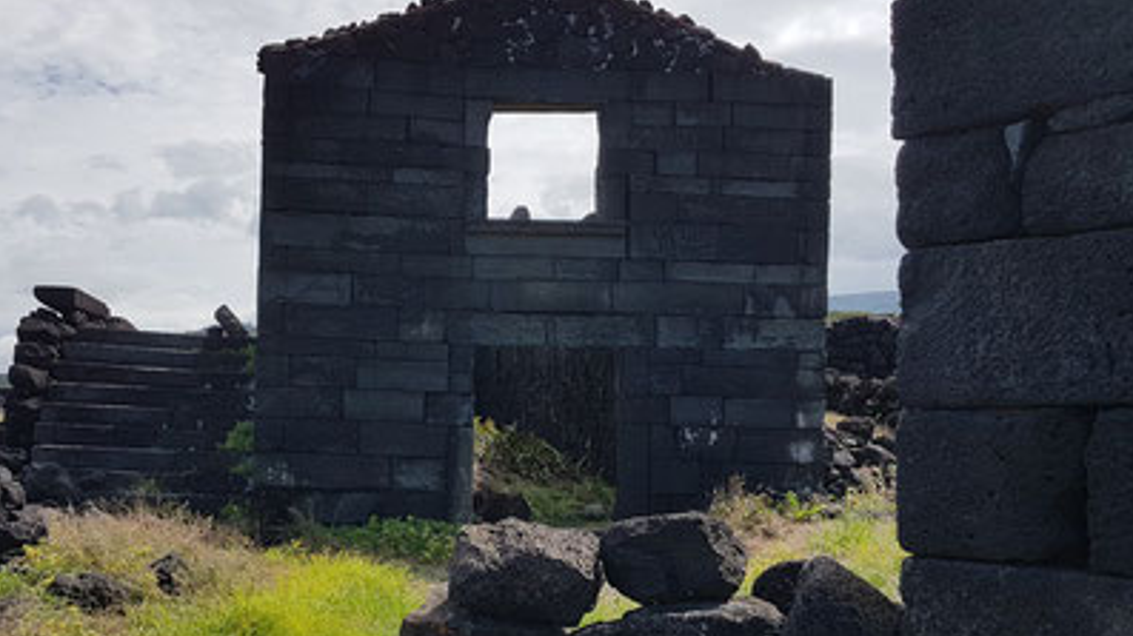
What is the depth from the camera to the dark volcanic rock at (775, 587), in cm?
482.0
